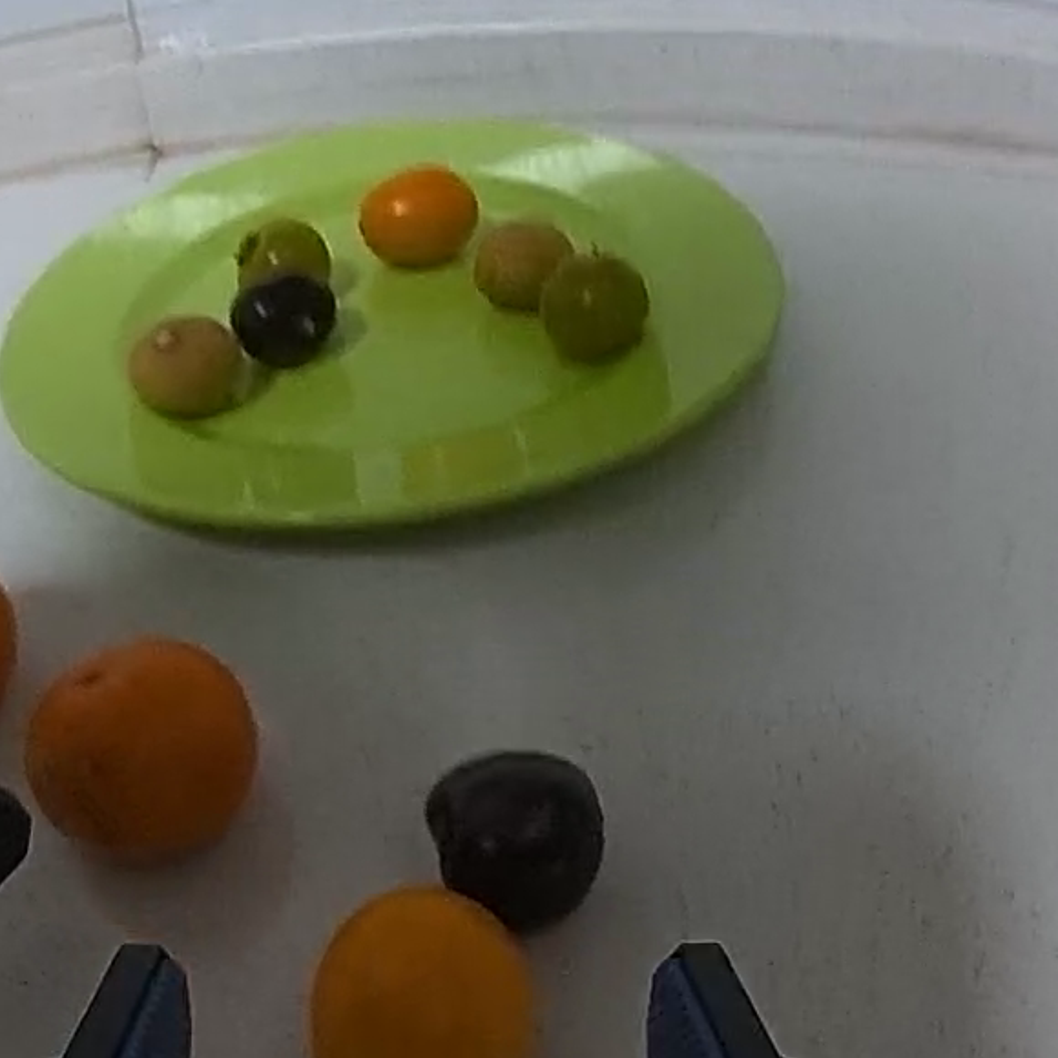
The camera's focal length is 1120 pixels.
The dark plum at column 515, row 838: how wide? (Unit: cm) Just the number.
2.6
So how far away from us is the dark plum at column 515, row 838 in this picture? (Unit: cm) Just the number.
16.6
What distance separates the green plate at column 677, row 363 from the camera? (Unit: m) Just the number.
0.255
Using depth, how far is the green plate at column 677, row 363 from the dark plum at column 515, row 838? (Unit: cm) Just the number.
14.0
